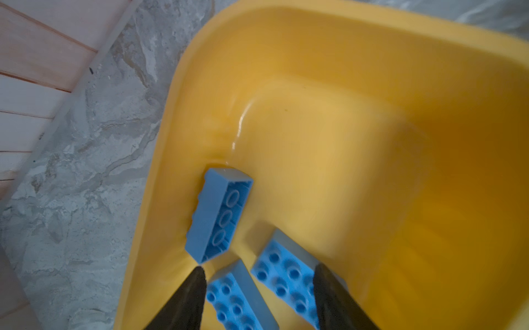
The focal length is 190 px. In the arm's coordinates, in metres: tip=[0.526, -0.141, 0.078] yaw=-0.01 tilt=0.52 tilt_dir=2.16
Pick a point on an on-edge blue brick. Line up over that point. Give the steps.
On-edge blue brick: pixel (283, 268)
Going straight down, the gripper lands at: (272, 246)
Offset right in the image ~ 0.008 m
Offset up in the image ~ -0.014 m
Image right, in the arm's axes = (cos(yaw), sin(yaw)) = (cos(-0.01), sin(-0.01)) = (1.000, -0.010)
Image up, in the arm's axes = (-sin(yaw), cos(yaw)) = (0.010, 1.000)
Move = offset right * image right + offset up * image up = 0.008 * (1.000, -0.010) + (-0.014) * (0.010, 1.000) = (0.008, -0.014) m
Goal = tip + move = (0.526, -0.141) + (0.008, -0.014) = (0.534, -0.155) m
Distance to move = sqrt(0.008**2 + (-0.014)**2) = 0.016 m
Lined up before the move (within 0.02 m)? 0.016 < 0.02, so yes
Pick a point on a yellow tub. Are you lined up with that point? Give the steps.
Yellow tub: pixel (364, 106)
Going straight down, the gripper lands at: (272, 246)
Offset right in the image ~ 0.058 m
Offset up in the image ~ 0.089 m
Image right, in the arm's axes = (cos(yaw), sin(yaw)) = (cos(-0.01), sin(-0.01)) = (1.000, -0.010)
Image up, in the arm's axes = (-sin(yaw), cos(yaw)) = (0.010, 1.000)
Move = offset right * image right + offset up * image up = 0.058 * (1.000, -0.010) + 0.089 * (0.010, 1.000) = (0.059, 0.088) m
Goal = tip + move = (0.526, -0.141) + (0.059, 0.088) = (0.585, -0.053) m
Distance to move = sqrt(0.059**2 + 0.088**2) = 0.106 m
Lined up (within 0.02 m)? 0.106 >= 0.02, so no
